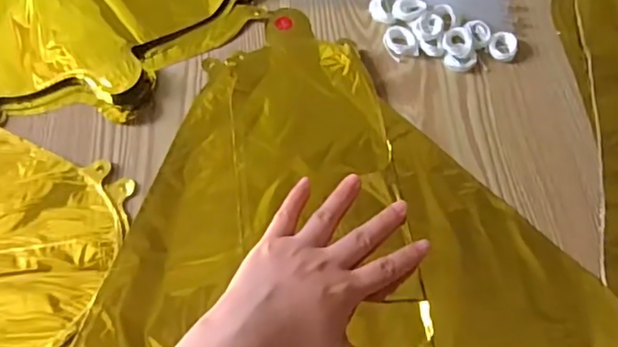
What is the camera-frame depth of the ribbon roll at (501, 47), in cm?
49.9
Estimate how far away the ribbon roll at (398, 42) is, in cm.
49.6
